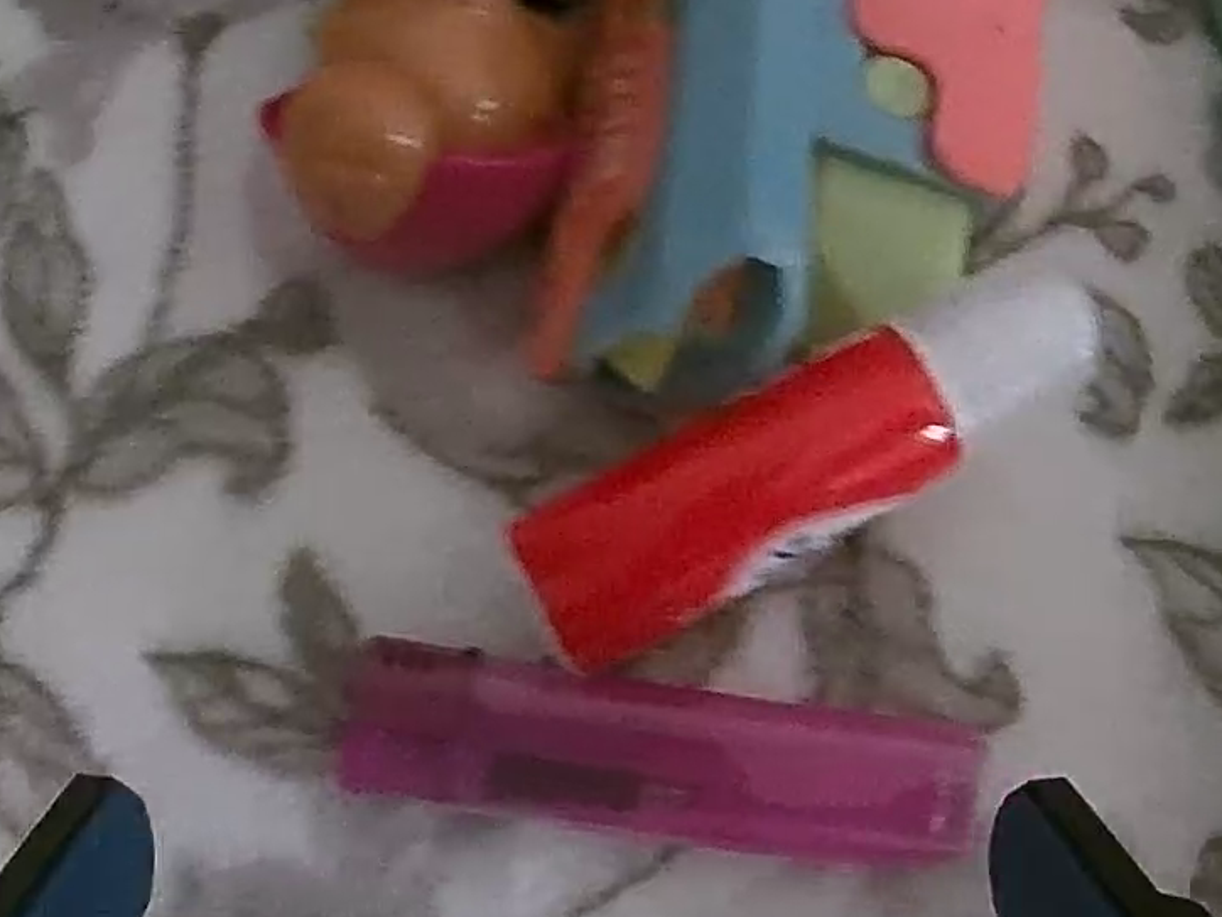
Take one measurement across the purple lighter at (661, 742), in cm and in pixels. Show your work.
True size ≈ 1.9 cm
Opposite edges: (647, 838), (670, 684)
Apparent size = √((670 - 647)² + (838 - 684)²) = 156 px
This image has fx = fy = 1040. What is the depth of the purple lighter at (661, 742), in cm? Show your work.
Depth = focal length · true size / apparent size = 1040 · 1.9 / 156 = 12.7 cm
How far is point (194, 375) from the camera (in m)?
0.140
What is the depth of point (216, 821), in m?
0.129
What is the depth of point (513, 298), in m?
0.142
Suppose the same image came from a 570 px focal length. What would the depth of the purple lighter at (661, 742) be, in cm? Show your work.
Depth = focal length · true size / apparent size = 570 · 1.9 / 156 = 6.9 cm
